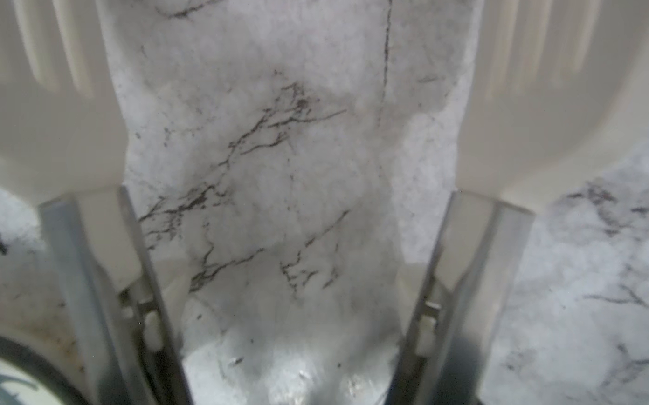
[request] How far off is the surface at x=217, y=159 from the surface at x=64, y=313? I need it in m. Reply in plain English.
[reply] I'd say 0.067 m.
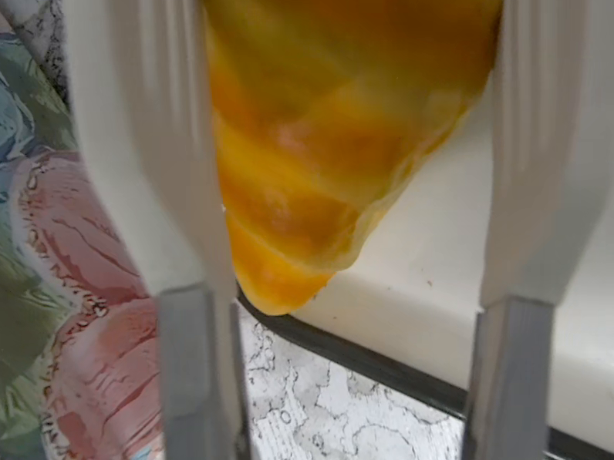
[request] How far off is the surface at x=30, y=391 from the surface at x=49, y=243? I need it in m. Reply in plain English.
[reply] I'd say 0.047 m.
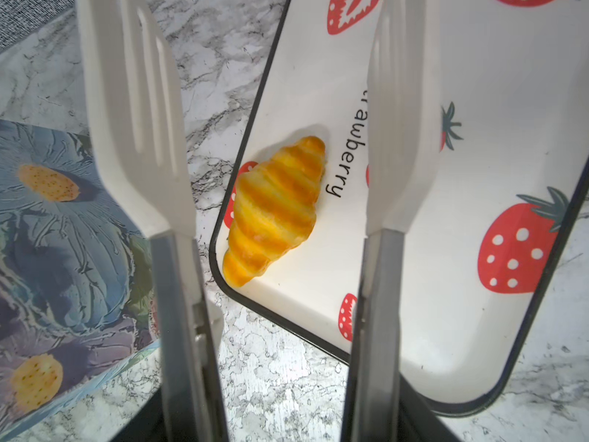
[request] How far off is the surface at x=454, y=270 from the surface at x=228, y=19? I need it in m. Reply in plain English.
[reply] I'd say 0.333 m.
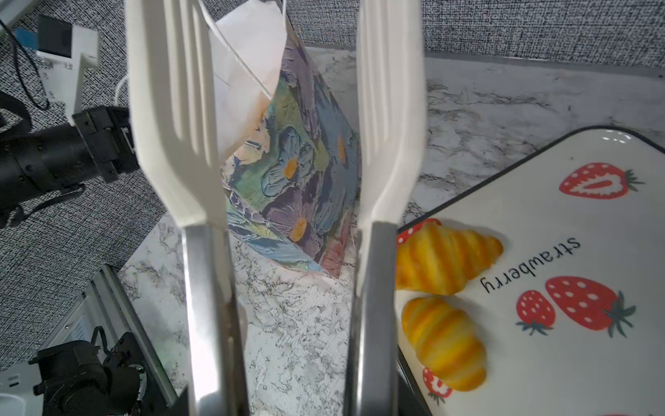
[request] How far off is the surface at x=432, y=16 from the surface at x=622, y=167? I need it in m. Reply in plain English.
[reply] I'd say 0.370 m.
